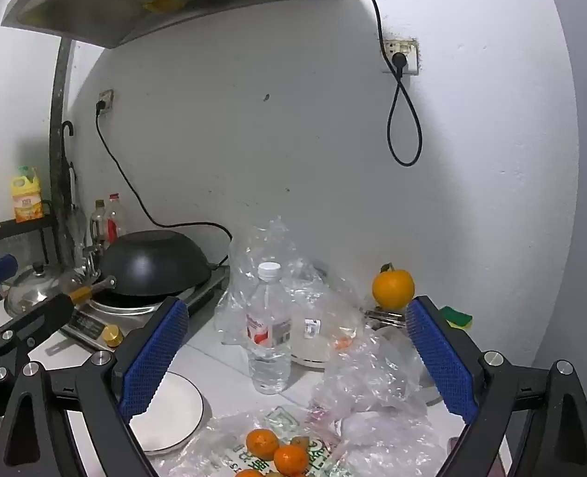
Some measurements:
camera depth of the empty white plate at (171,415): 35.0 cm.
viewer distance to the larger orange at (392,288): 56.7 cm.
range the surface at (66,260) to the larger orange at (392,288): 124.9 cm.
